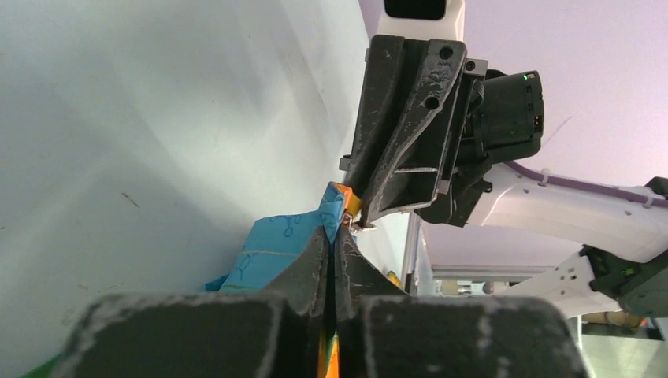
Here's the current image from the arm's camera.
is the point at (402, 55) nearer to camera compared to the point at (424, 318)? no
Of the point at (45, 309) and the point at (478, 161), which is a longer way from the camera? the point at (478, 161)
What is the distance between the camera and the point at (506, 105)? about 0.263 m
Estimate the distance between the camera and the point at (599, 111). about 0.579 m
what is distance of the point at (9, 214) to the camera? about 0.112 m
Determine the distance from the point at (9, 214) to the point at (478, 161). about 0.304 m
